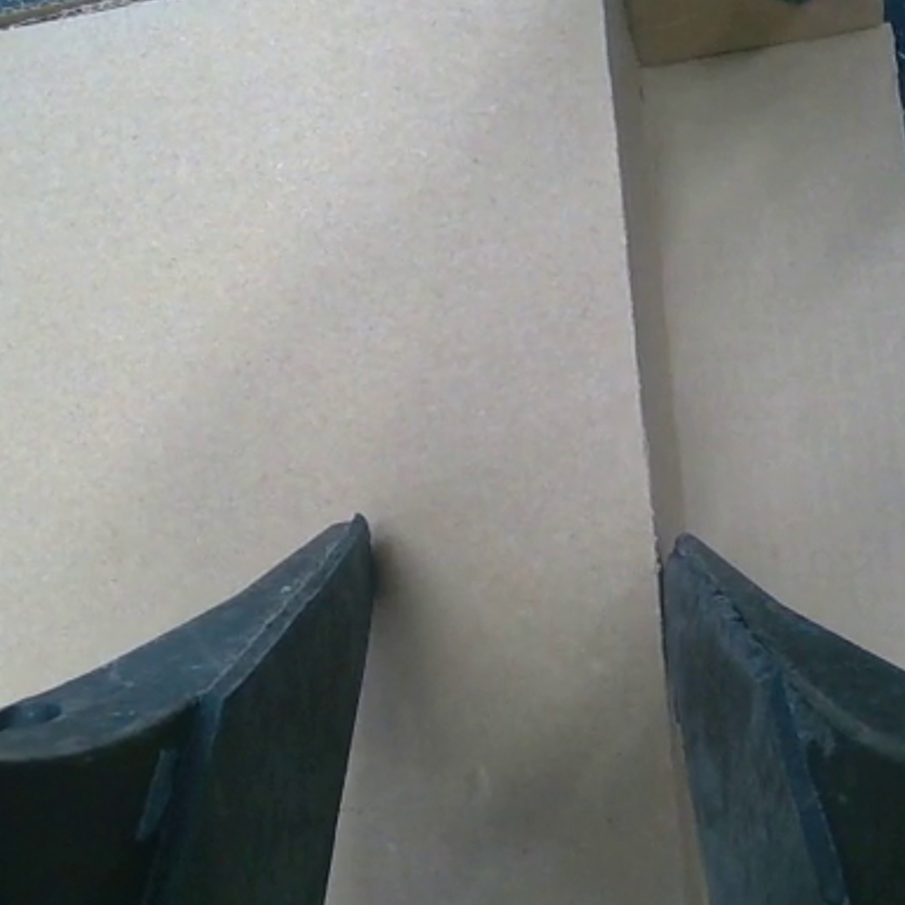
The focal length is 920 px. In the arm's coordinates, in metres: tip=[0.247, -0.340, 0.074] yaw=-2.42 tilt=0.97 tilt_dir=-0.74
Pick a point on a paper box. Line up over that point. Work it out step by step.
Paper box: pixel (184, 280)
Going straight down, the gripper lands at: (513, 556)
Gap right in the picture ≈ -0.058 m
Gap up in the picture ≈ 0.048 m
Picture right, in the arm's axes = (cos(yaw), sin(yaw)) = (cos(-2.42), sin(-2.42)) = (-0.751, -0.661)
Picture up, in the arm's axes = (-sin(yaw), cos(yaw)) = (0.661, -0.751)
Move = gap right × picture right + gap up × picture up = -0.058 × (-0.751, -0.661) + 0.048 × (0.661, -0.751) = (0.075, 0.002) m
Goal = tip + move = (0.247, -0.340) + (0.075, 0.002) = (0.322, -0.338) m
Distance to move = √(0.075² + 0.002²) = 0.075 m
Lined up before the move (within 0.02 m)? 0.075 ≥ 0.02, so no
